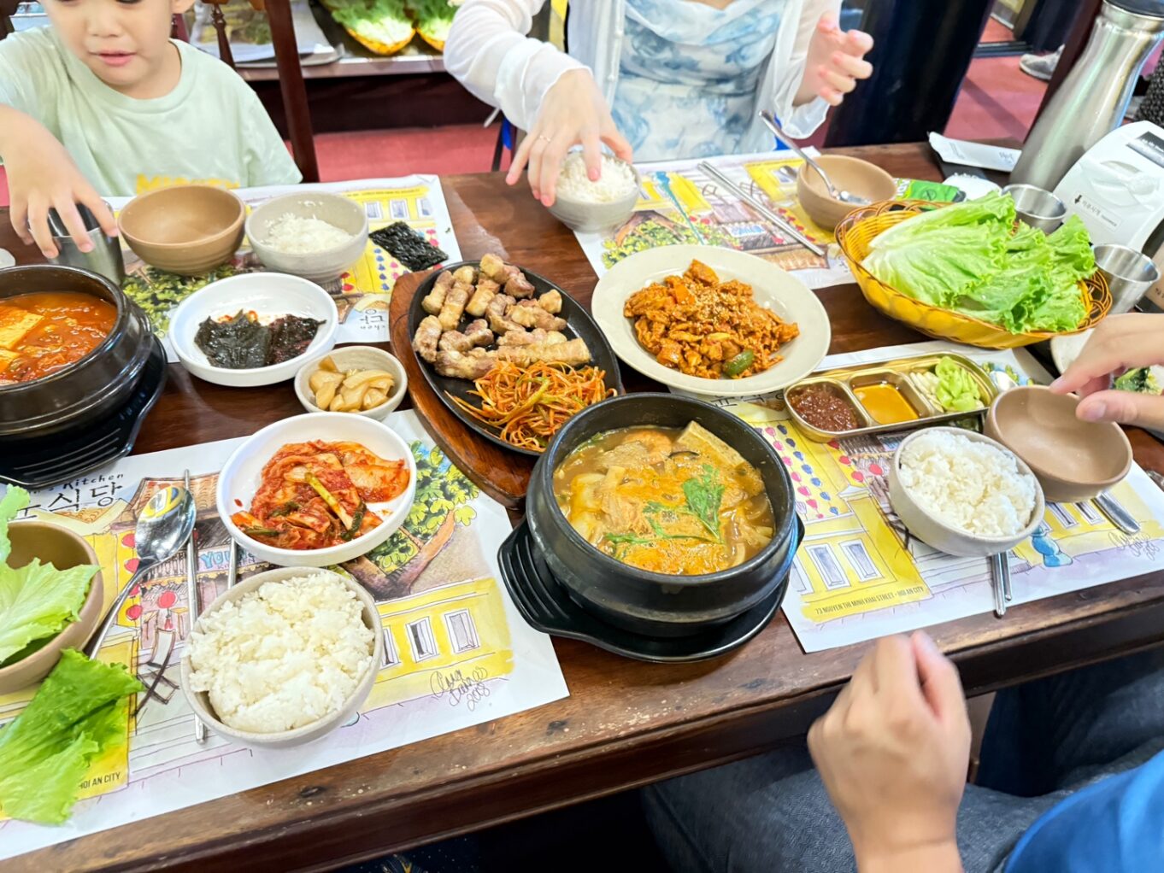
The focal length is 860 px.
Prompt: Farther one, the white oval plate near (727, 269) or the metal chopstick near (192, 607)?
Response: It's the white oval plate.

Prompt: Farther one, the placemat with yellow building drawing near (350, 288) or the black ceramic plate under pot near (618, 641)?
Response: It's the placemat with yellow building drawing.

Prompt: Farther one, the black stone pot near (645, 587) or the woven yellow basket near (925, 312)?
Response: It's the woven yellow basket.

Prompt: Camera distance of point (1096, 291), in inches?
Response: Point (1096, 291) sits about 31.9 in away.

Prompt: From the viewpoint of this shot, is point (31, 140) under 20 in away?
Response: No.

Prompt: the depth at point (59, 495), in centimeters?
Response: About 59.8 cm.

